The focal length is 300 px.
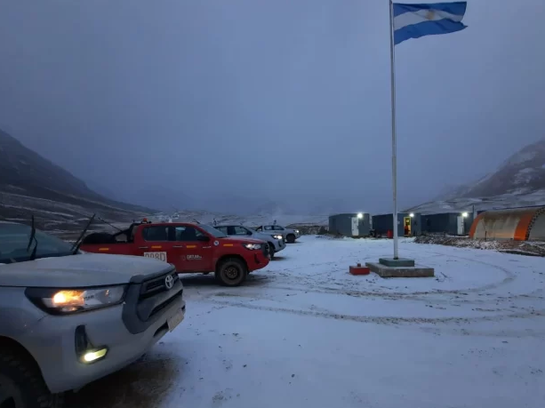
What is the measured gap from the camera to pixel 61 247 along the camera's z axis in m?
3.75

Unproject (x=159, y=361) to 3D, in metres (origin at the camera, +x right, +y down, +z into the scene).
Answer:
(-1.35, 1.91, 3.57)

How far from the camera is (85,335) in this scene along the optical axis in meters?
2.26

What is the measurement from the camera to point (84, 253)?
3.69 meters

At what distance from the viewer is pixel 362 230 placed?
108 feet

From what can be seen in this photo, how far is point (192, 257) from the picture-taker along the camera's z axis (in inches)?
304

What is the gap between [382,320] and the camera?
190 inches

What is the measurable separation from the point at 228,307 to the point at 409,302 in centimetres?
367

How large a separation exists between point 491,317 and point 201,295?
5.79 m

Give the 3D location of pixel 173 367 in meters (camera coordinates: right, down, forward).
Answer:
(-1.13, 1.90, 3.40)

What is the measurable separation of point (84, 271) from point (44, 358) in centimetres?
68

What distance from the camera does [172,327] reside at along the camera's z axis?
10.3 ft

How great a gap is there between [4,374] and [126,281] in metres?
0.94

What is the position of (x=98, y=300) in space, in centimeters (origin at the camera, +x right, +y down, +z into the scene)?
(-140, 79, 244)

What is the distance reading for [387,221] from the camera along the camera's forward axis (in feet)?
111

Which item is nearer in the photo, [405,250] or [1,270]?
[1,270]

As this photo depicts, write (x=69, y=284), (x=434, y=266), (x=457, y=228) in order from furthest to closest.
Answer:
(x=457, y=228), (x=434, y=266), (x=69, y=284)

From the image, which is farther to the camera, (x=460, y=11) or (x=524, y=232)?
(x=524, y=232)

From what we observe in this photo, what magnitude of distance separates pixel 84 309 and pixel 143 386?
1.25 m

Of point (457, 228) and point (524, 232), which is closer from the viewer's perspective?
point (524, 232)

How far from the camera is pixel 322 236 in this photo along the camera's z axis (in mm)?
35517

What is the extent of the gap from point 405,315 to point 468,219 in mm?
31282

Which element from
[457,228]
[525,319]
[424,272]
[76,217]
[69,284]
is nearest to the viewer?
[69,284]
